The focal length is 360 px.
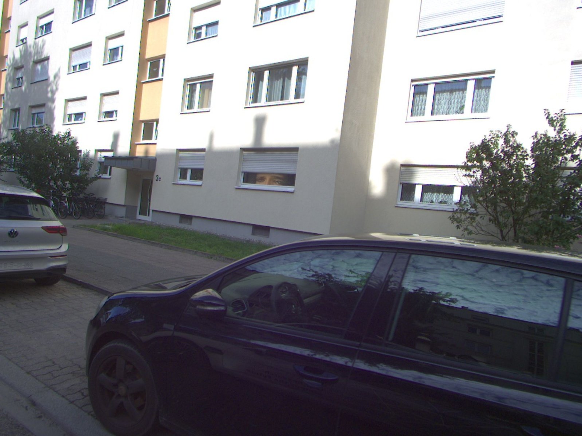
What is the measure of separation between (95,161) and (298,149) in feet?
40.2

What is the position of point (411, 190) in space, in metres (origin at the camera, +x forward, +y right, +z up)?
(12.52, 4.16, 0.90)

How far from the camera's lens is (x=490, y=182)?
8.33m

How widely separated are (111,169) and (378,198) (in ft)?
43.8

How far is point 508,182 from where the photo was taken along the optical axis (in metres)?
8.11

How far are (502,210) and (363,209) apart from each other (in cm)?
445

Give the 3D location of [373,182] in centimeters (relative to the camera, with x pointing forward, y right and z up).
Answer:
(1268, 291, 121)

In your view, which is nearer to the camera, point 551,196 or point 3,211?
point 3,211

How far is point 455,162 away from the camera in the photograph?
11.2 meters

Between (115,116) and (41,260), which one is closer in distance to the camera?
(41,260)

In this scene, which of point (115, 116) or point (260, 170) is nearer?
point (260, 170)

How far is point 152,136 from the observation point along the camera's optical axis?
17.6 m

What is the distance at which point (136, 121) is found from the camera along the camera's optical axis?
16707 millimetres

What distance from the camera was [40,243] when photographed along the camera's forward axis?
4803mm

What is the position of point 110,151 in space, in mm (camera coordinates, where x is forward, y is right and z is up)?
(17832, -8968, 3164)

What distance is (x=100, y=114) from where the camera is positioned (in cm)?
1837

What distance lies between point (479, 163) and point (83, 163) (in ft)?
53.1

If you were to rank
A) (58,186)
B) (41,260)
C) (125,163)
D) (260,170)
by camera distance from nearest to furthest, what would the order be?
(41,260) < (260,170) < (125,163) < (58,186)

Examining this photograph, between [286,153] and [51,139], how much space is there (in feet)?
43.1

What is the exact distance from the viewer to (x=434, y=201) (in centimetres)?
1192

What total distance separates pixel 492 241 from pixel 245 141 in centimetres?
843

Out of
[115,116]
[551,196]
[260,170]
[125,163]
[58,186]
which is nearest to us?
[551,196]

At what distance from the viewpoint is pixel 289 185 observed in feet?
39.3
